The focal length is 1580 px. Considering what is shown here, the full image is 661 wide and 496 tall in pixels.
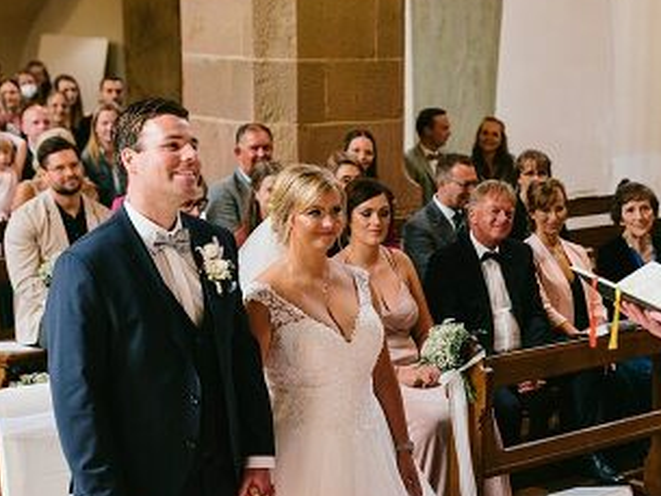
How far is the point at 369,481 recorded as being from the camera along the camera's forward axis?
437cm

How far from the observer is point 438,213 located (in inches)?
279

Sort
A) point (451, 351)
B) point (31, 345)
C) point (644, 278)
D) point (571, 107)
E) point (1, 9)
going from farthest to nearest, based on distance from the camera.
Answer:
point (1, 9) > point (571, 107) > point (31, 345) > point (451, 351) > point (644, 278)

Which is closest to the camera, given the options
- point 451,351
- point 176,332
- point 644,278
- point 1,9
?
point 644,278

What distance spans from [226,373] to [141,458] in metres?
0.30

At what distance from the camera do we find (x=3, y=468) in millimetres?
4260

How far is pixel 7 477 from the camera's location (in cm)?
426

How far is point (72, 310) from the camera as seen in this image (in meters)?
3.75

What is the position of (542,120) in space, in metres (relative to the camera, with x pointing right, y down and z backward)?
(1.74, -1.05, -12.95)

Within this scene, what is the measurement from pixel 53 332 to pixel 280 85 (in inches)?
167

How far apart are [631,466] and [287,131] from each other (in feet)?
8.31

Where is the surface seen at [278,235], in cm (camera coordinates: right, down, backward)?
(-14, -4, -441)

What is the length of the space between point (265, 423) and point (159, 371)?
406mm

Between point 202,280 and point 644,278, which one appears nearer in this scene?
point 644,278

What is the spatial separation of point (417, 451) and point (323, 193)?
166cm

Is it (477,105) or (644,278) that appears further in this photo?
(477,105)

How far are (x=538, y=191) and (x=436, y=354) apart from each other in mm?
1812

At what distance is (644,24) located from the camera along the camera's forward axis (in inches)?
447

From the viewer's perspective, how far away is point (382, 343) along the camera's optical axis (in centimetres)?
450

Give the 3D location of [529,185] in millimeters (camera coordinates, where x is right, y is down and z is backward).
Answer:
(923, -293, -7306)

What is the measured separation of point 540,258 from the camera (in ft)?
22.3

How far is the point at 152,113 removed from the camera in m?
3.92

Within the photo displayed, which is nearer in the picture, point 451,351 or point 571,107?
point 451,351
